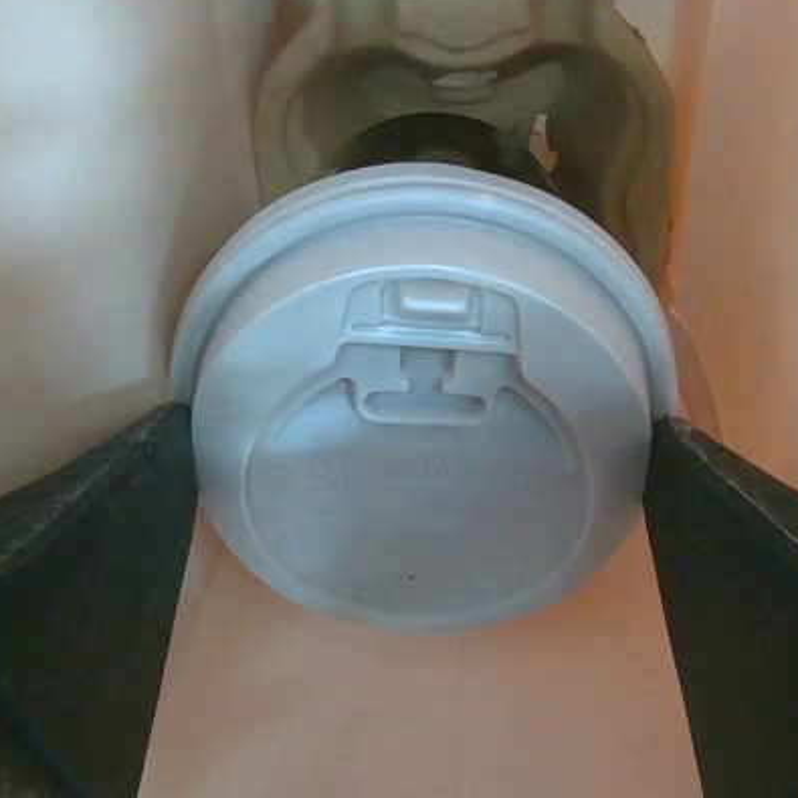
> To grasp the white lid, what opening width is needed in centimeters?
Best guess: 7.7 cm.
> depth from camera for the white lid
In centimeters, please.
That's 13.5 cm.
